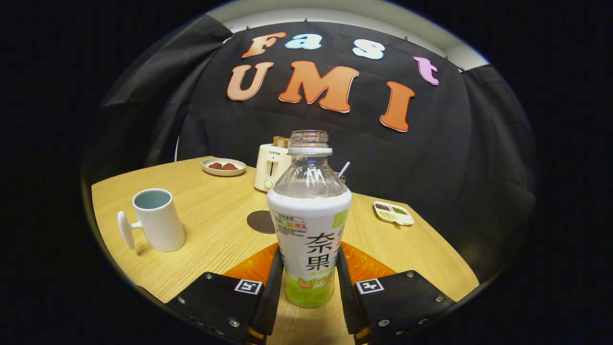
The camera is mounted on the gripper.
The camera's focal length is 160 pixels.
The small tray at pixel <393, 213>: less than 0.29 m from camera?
No
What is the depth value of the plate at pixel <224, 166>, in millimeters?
Approximately 539 mm
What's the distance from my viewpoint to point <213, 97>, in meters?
Approximately 0.679 m
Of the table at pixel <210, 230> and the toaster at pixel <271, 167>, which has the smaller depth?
The table
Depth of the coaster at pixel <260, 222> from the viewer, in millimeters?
Approximately 288 mm
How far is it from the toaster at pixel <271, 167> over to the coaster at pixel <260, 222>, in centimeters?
Approximately 18.7 cm
